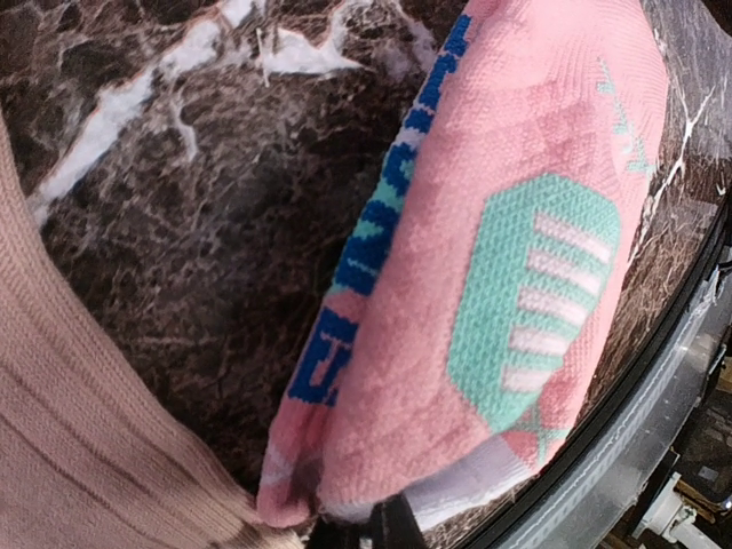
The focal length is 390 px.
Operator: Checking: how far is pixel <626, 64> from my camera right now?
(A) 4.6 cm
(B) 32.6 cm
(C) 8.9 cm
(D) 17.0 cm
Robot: C
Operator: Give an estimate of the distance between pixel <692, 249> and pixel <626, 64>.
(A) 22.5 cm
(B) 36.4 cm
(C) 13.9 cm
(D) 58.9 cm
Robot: A
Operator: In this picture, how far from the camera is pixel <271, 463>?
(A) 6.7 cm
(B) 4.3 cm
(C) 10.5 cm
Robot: A
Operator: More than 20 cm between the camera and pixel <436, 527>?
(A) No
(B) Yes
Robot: A
